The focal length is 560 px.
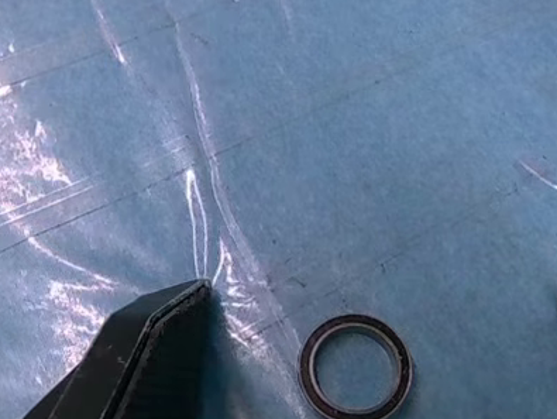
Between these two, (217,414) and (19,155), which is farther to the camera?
(19,155)

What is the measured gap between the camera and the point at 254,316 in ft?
0.341

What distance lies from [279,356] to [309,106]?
5.8cm

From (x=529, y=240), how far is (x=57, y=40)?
4.54 inches

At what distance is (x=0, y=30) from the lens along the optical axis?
0.137 metres

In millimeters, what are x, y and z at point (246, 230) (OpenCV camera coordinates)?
(-6, 5, 113)

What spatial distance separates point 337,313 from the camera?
4.10 inches

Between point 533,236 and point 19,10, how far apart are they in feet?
0.424

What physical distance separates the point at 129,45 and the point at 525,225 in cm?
9.8

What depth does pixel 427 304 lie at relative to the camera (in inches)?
4.15

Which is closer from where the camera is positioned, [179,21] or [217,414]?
[217,414]

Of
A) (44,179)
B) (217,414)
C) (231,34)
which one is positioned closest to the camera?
(217,414)

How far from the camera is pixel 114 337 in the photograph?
76 mm

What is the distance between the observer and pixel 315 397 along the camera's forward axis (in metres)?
0.095

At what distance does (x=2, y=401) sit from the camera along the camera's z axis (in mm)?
95

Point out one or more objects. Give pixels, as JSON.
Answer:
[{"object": "small black ring", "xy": [356, 370]}]

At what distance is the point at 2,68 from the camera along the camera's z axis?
0.429 feet

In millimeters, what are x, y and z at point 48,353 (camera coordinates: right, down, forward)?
(-40, 26, 99)
